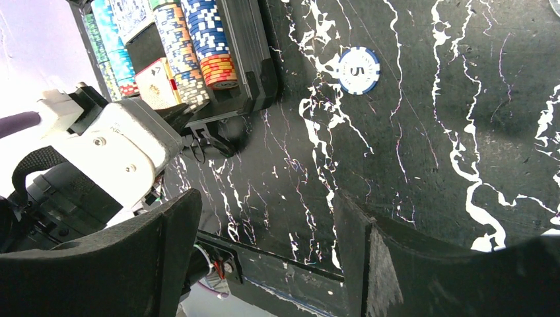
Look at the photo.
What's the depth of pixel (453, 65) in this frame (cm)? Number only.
20.2
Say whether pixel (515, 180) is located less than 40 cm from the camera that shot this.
yes
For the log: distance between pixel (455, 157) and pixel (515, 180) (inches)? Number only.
1.6
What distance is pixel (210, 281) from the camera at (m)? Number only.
0.594
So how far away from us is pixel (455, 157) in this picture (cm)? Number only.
22.1
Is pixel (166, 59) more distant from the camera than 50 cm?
no
